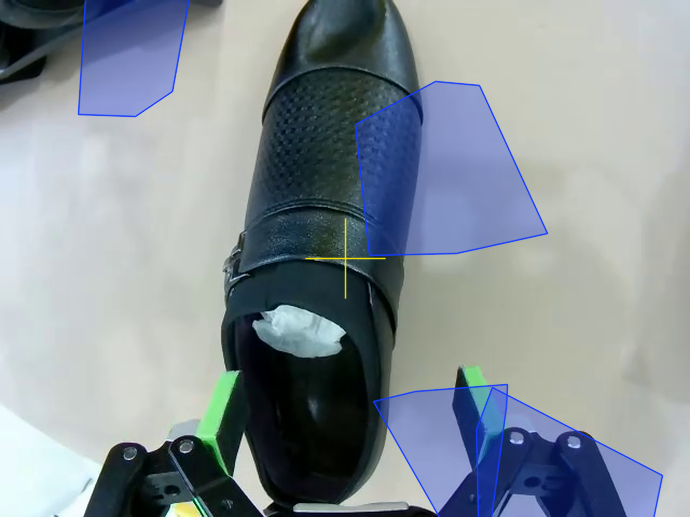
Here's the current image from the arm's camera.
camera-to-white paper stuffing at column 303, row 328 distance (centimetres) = 14.8
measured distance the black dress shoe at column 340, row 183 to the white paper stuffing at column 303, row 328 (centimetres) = 5.7
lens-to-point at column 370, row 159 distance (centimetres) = 15.5
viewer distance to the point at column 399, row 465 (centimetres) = 23.8
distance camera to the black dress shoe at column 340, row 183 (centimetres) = 14.8
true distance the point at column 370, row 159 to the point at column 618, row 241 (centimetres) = 15.0
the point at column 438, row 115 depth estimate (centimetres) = 19.9
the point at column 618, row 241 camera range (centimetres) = 18.4
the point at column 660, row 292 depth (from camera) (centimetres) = 18.1
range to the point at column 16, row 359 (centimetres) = 33.9
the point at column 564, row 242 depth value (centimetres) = 19.3
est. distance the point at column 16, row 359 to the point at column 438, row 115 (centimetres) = 50.4
